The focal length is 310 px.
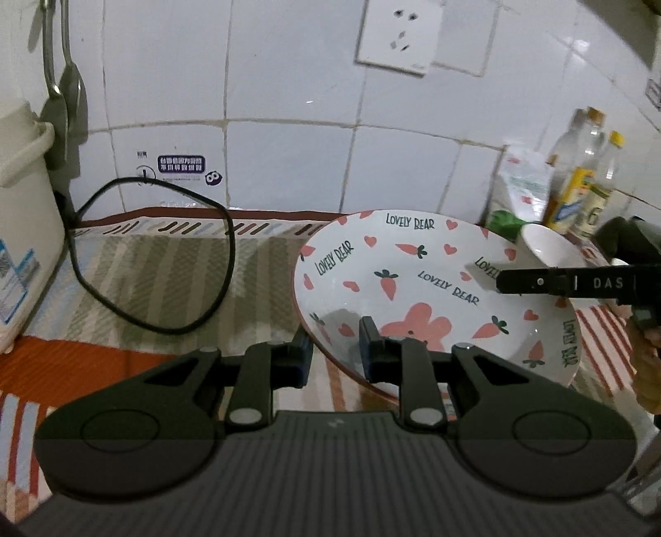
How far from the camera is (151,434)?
4.9 cm

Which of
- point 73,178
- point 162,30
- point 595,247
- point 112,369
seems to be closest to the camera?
point 112,369

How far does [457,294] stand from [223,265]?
233mm

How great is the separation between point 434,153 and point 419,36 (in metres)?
0.16

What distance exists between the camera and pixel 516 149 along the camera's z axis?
387mm

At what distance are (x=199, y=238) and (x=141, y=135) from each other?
148mm

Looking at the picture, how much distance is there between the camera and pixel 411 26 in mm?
261

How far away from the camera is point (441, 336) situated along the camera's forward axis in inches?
7.34

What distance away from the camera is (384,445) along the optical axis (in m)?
0.05

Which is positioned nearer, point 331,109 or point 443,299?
point 443,299

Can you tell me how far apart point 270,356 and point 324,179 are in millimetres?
321

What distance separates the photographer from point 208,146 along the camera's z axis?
0.33 m

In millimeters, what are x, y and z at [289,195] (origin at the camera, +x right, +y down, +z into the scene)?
(-57, -78, 393)

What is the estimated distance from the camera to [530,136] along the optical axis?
1.244ft

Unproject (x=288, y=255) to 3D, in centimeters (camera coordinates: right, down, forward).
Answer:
(-5.0, 0.1, 34.5)

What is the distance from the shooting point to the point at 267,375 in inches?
3.14

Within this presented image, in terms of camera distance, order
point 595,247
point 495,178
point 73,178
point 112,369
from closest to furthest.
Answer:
point 112,369, point 73,178, point 495,178, point 595,247

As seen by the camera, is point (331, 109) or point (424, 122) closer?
point (331, 109)

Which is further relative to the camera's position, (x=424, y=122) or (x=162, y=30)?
(x=424, y=122)

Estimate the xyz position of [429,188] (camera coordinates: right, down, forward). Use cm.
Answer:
(13.8, -9.5, 42.0)

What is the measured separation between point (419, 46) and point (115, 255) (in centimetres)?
42.2

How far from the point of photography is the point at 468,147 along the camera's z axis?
0.38 m

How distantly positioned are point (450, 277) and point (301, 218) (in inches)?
8.86
